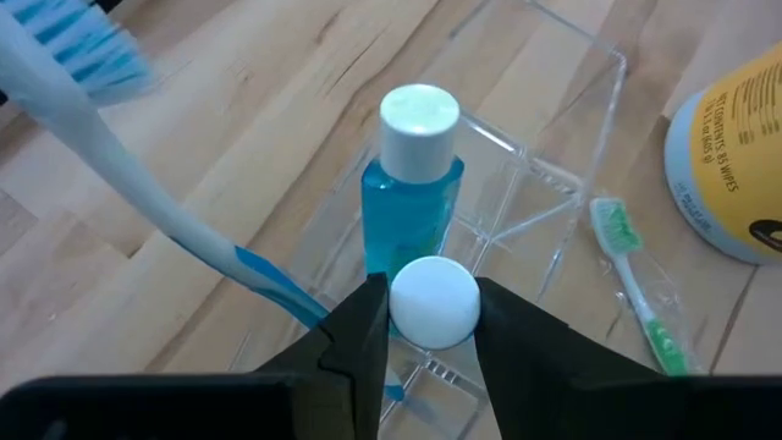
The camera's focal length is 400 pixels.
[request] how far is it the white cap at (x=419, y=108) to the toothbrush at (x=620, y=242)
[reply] 14.1 cm
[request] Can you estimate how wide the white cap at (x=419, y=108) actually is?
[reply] 2.1 cm
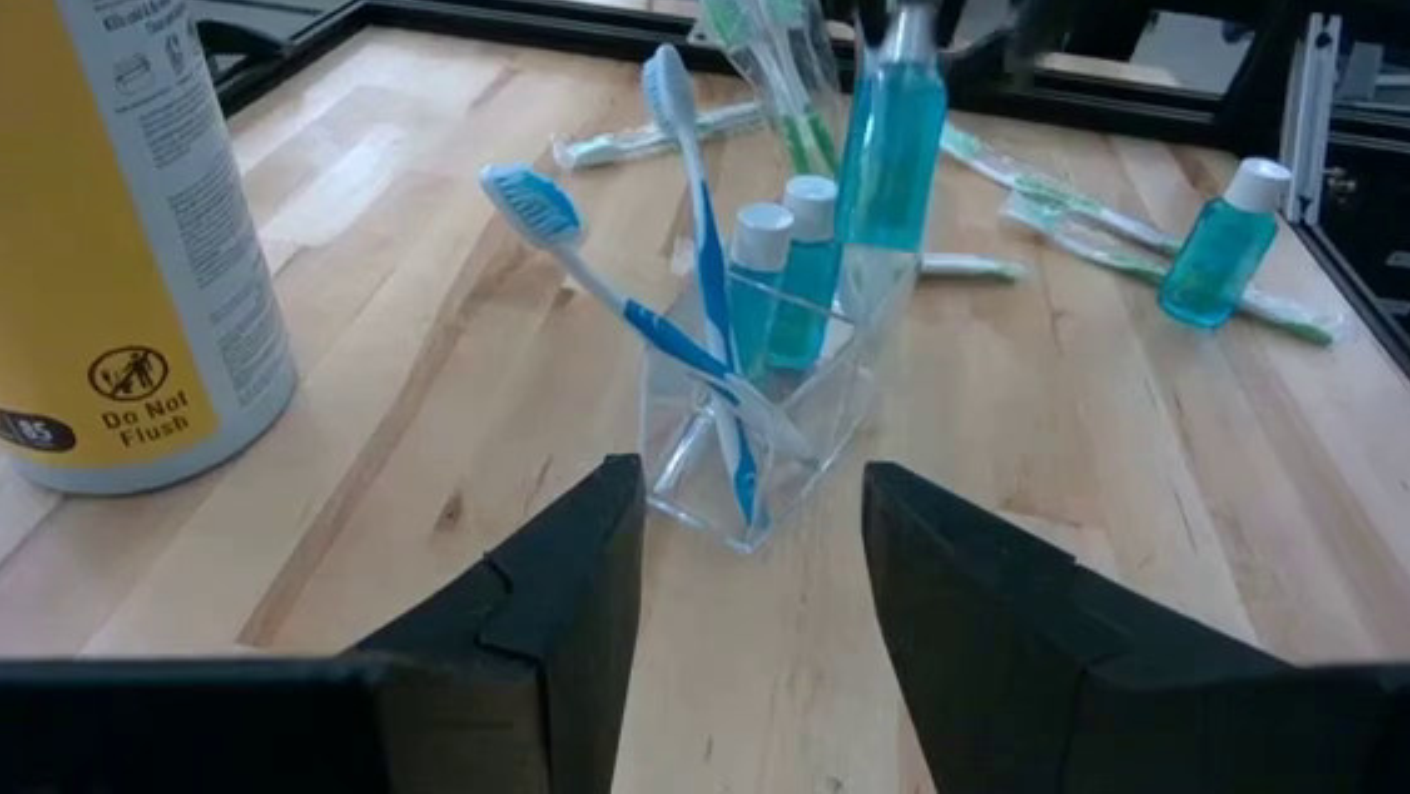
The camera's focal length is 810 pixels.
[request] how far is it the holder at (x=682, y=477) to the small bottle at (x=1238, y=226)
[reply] 31.7 cm
